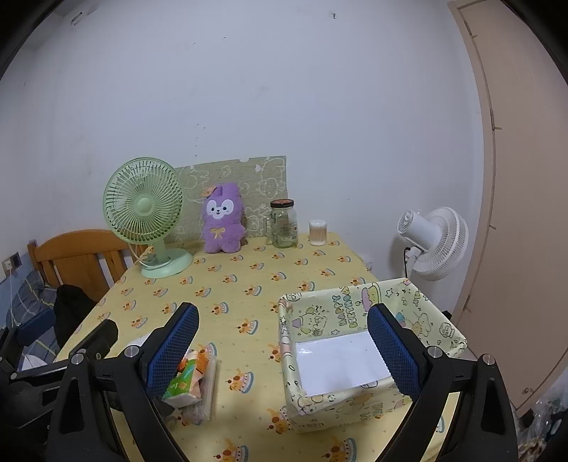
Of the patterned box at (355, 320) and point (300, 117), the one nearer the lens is the patterned box at (355, 320).
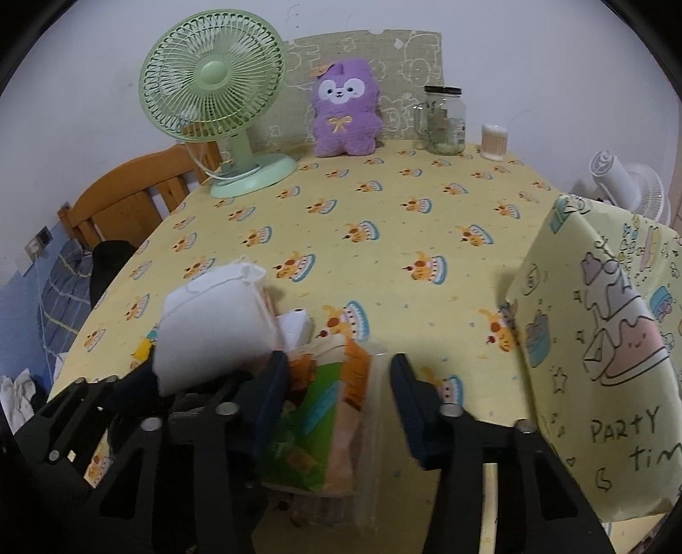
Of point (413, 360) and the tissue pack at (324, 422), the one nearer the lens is the tissue pack at (324, 422).
